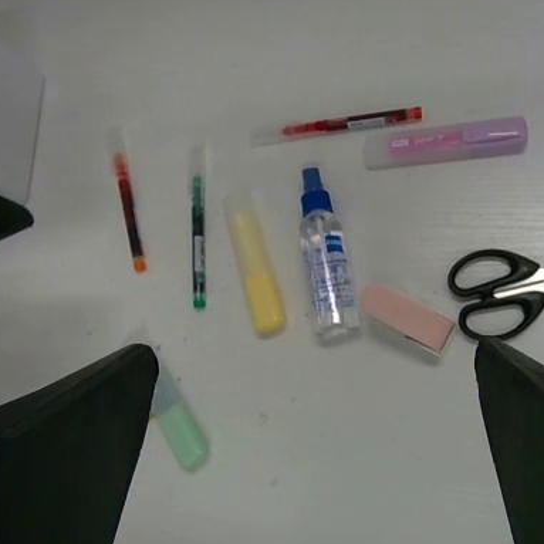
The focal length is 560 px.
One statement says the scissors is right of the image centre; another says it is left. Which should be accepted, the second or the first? the first
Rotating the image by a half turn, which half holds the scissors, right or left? left
